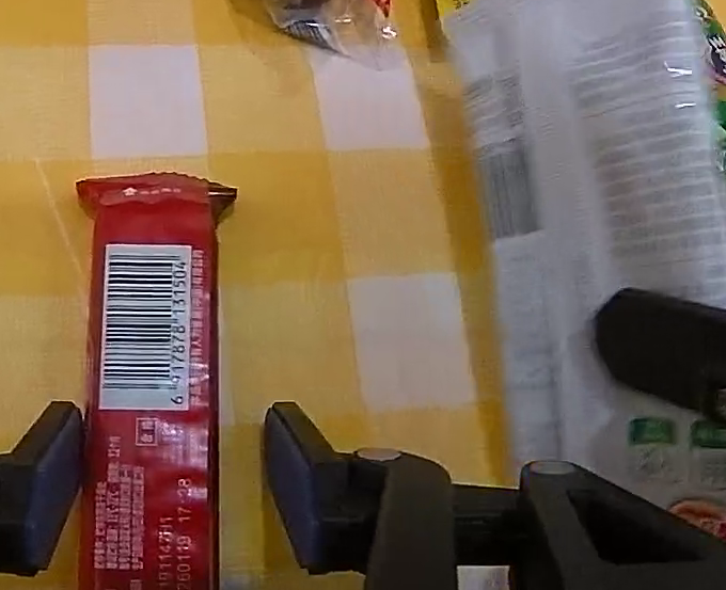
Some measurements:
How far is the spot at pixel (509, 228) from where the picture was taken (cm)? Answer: The depth is 17.1 centimetres.
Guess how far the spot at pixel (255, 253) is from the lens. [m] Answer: Its depth is about 0.180 metres.
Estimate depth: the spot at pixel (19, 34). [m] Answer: 0.178 metres, roughly.
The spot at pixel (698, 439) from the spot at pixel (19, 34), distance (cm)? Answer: Approximately 18.2 centimetres.
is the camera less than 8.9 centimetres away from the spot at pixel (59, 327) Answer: no
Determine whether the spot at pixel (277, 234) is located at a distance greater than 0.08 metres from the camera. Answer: yes
